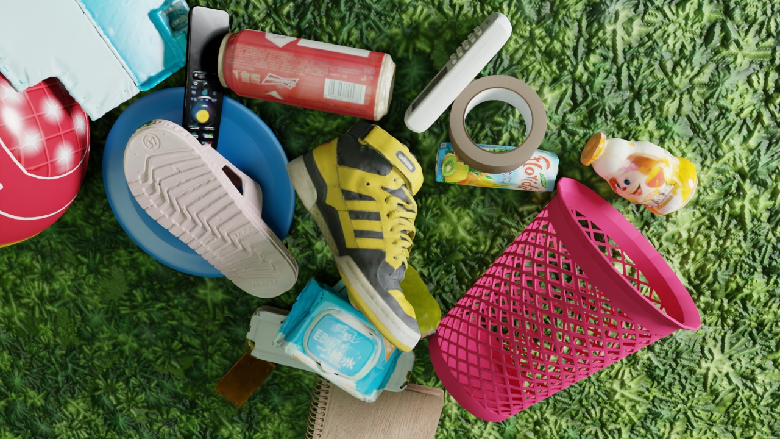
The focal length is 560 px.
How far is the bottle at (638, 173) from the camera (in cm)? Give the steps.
Edge pixels: (585, 144), (691, 197)
True size parallel to the image plane ≈ 12.1 cm
Size in the image = √((691 − 585)² + (197 − 144)²) = 119 px
Distance from the camera = focal length × true size / size in the image = 560 × 12.1 / 119 = 56.9 cm
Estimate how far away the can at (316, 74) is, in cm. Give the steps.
Edge pixels: (218, 56), (393, 88)
True size parallel to the image plane ≈ 17.9 cm
Size in the image = √((393 − 218)² + (88 − 56)²) = 178 px
Distance from the camera = focal length × true size / size in the image = 560 × 17.9 / 178 = 56.3 cm
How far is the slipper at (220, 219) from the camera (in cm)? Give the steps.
Edge pixels: (128, 140), (297, 274)
True size parallel to the image plane ≈ 23.4 cm
Size in the image = √((297 − 128)² + (274 − 140)²) = 216 px
Distance from the camera = focal length × true size / size in the image = 560 × 23.4 / 216 = 60.7 cm
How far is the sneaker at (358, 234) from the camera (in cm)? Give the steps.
Edge pixels: (316, 146), (415, 345)
True size parallel to the image plane ≈ 22.4 cm
Size in the image = √((415 − 316)² + (345 − 146)²) = 222 px
Distance from the camera = focal length × true size / size in the image = 560 × 22.4 / 222 = 56.5 cm
